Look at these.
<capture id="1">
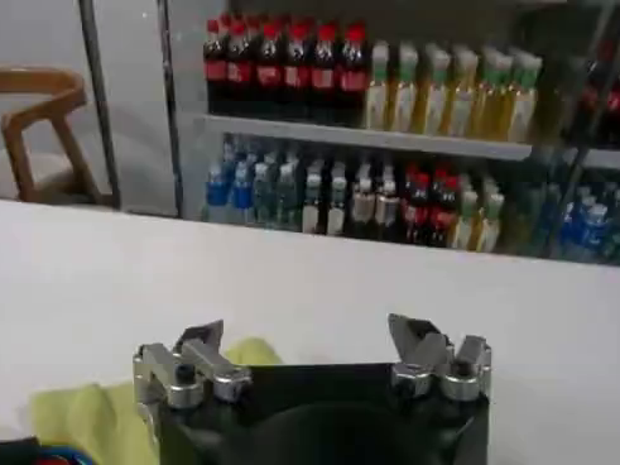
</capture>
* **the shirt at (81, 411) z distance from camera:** 0.244 m
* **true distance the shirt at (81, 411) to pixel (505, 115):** 1.124 m
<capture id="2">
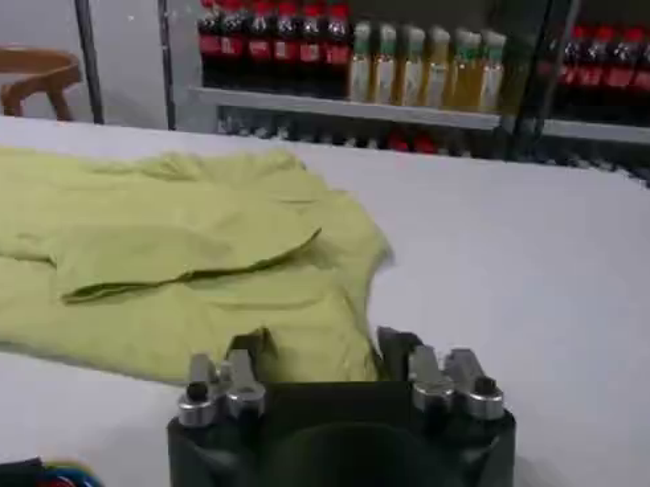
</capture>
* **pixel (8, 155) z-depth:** 0.469 m
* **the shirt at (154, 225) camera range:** 0.319 m
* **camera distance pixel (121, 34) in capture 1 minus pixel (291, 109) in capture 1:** 0.496 m
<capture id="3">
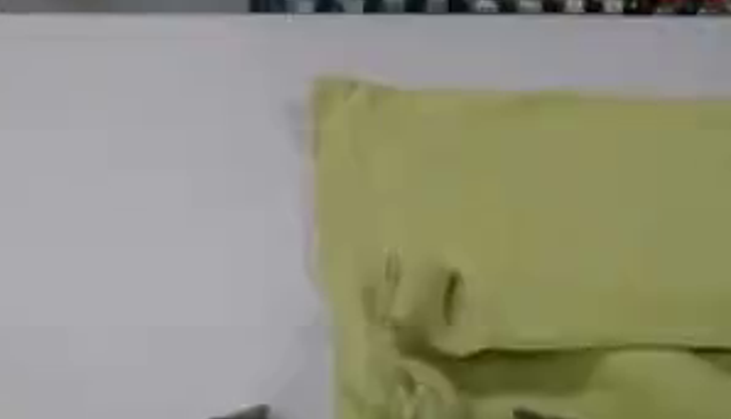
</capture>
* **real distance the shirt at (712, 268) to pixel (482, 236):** 0.088 m
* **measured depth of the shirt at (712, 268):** 0.312 m
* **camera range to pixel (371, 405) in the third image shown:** 0.232 m
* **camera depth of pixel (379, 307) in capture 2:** 0.275 m
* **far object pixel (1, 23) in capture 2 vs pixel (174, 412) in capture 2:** pixel (1, 23) in capture 2
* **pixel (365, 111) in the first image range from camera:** 1.113 m
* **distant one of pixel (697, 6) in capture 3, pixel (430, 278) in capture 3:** pixel (697, 6) in capture 3
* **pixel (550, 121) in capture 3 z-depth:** 0.422 m
